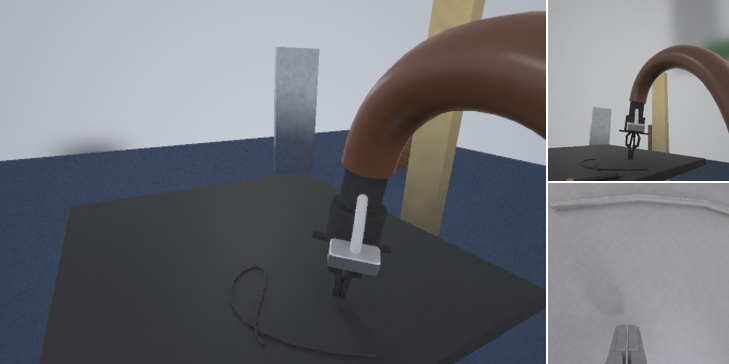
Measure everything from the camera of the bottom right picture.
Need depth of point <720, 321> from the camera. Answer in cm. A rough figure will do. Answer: 15 cm.
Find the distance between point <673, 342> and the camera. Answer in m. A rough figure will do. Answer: 0.15 m.
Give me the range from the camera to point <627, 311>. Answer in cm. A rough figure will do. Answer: 14 cm.
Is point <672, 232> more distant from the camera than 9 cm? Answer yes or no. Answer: yes
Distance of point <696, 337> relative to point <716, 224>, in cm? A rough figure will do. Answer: Around 11 cm.
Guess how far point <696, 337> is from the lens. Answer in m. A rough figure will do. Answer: Its depth is about 0.15 m.
